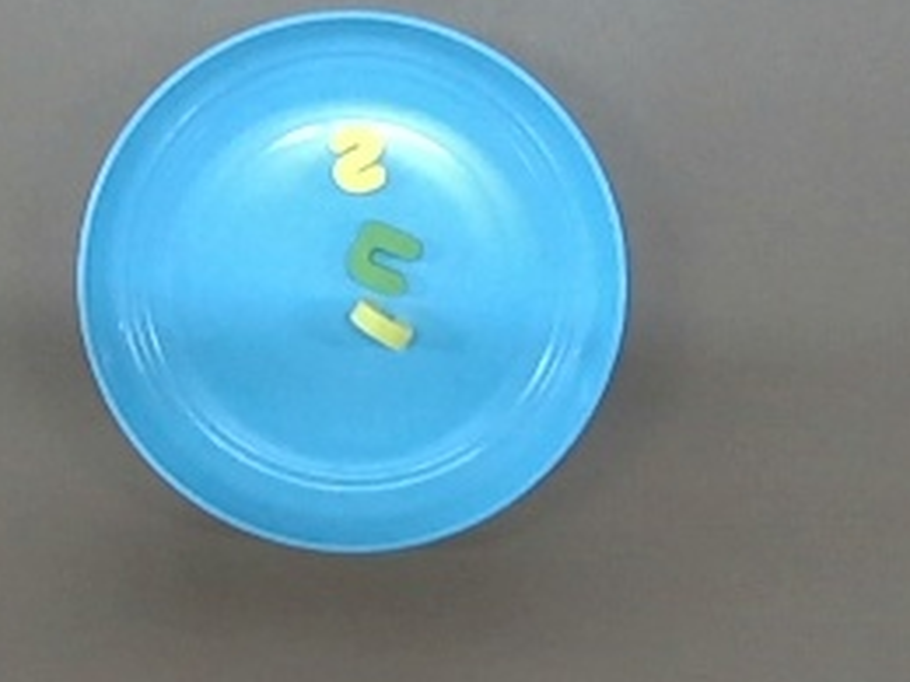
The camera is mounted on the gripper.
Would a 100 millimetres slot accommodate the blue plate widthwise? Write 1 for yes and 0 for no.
0

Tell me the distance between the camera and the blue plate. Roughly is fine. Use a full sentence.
In camera coordinates, the blue plate has a depth of 511 millimetres.

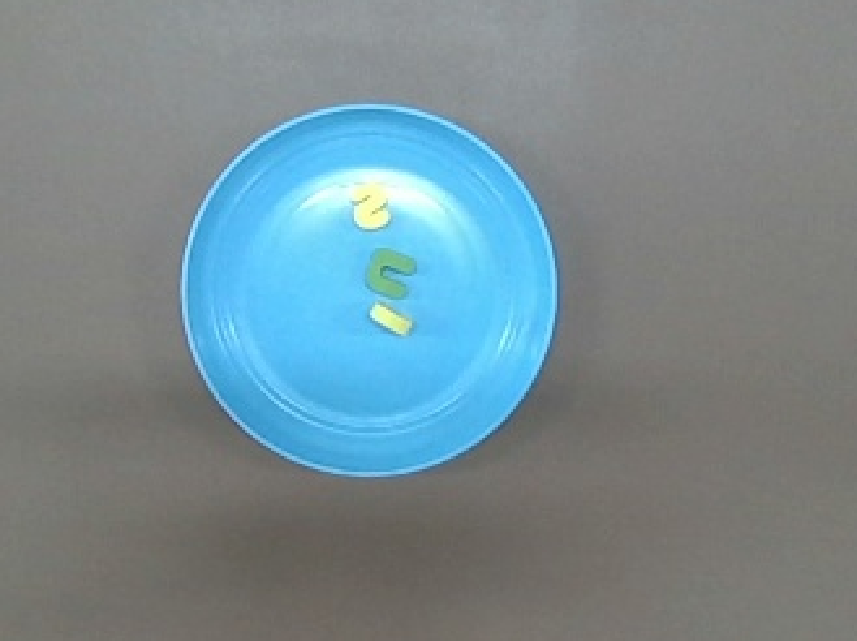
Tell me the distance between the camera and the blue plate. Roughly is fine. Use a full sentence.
In camera coordinates, the blue plate has a depth of 553 millimetres.

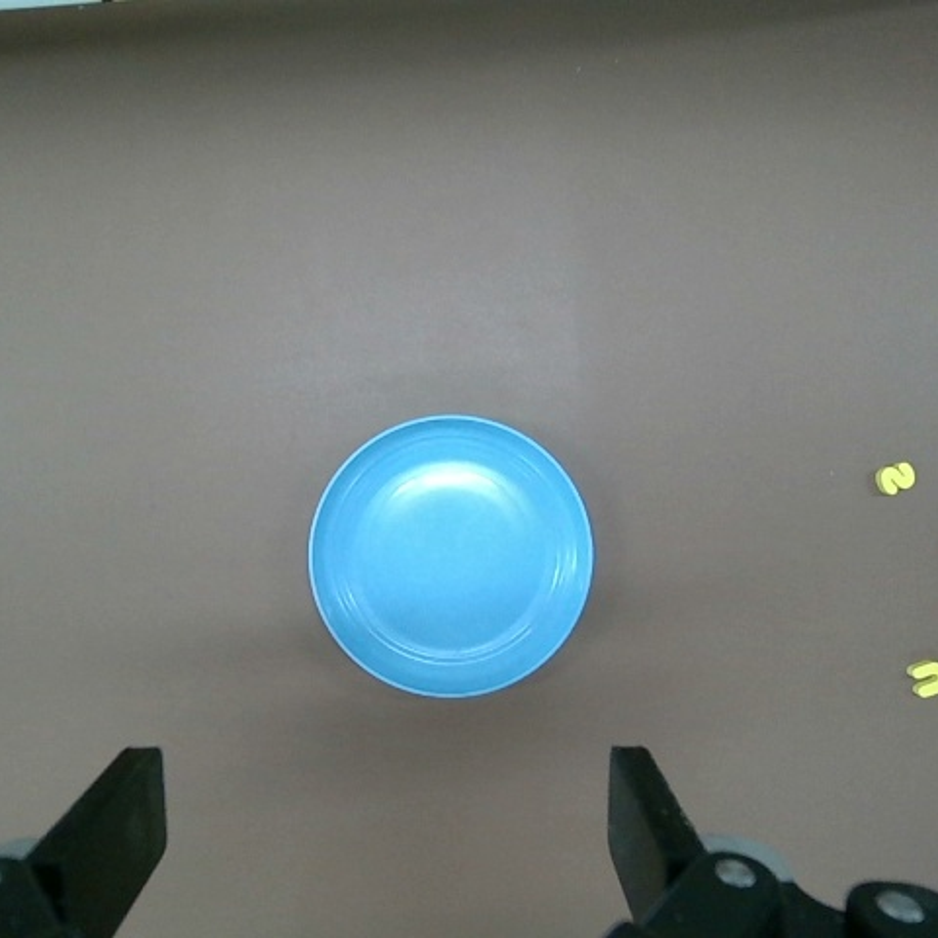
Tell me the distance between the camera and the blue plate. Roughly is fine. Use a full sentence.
In camera coordinates, the blue plate has a depth of 542 millimetres.

